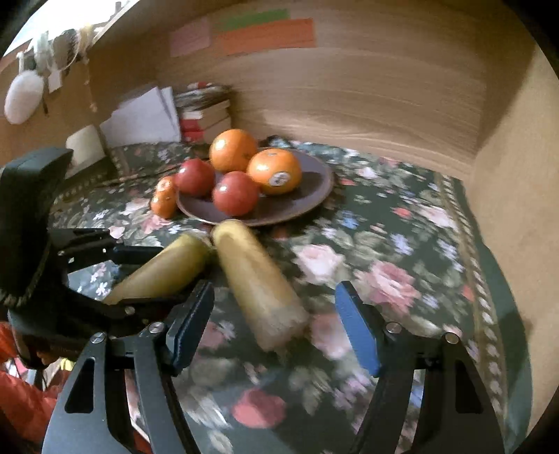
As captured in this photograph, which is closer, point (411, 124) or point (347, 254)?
point (347, 254)

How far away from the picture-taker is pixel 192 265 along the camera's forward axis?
15.9 cm

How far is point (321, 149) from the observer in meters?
0.376

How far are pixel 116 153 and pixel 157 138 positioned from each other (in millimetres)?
110

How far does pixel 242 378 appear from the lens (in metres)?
0.108

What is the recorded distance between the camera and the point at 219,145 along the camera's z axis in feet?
0.841

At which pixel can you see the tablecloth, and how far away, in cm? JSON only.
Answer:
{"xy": [402, 244], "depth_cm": 19.4}

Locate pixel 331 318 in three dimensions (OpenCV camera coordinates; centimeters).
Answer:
(4.0, 6.0, 13.8)

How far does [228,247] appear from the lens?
0.159 m

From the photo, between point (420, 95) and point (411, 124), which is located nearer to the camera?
point (420, 95)

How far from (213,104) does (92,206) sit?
0.307 m

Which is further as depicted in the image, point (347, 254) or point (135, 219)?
point (135, 219)

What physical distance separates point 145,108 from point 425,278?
1.837 feet

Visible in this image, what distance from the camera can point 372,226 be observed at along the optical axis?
218 mm

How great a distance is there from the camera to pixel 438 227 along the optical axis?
0.665 feet

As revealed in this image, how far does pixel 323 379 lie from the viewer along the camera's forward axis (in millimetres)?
104

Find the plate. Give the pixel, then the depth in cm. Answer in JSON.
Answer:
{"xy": [316, 196], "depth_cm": 23.5}

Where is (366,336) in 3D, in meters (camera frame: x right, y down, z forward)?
(0.037, 0.042, 0.074)

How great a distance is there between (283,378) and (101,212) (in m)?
0.321
